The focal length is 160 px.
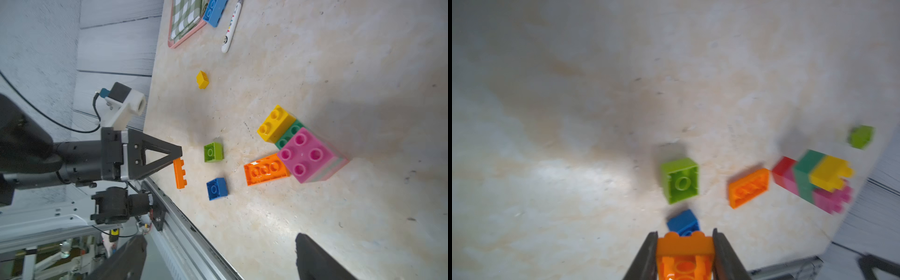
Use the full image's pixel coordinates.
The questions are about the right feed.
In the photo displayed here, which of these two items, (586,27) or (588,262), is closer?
(586,27)

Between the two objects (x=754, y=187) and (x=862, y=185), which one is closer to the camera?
(x=754, y=187)

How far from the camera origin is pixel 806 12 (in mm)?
169

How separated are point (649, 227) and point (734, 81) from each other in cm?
16.6

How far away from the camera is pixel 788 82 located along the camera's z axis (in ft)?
0.63

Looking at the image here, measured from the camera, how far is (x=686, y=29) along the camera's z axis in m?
0.12

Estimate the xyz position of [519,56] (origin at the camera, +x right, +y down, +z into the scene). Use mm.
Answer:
(-92, -49, 89)

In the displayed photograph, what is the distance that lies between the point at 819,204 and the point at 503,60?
300 millimetres

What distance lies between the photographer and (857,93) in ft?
0.89

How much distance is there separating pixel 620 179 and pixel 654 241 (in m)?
0.07

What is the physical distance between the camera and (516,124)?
0.319 ft

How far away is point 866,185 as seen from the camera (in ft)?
1.55

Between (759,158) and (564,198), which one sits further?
(759,158)

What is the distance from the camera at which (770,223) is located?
0.924ft

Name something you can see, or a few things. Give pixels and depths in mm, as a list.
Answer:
- oblong orange studded plastic brick [684, 248]: 79 mm

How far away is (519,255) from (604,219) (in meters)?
0.06

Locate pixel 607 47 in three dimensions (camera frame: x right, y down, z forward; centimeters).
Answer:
(-4.9, -6.3, 10.5)

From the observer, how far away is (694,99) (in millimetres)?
144
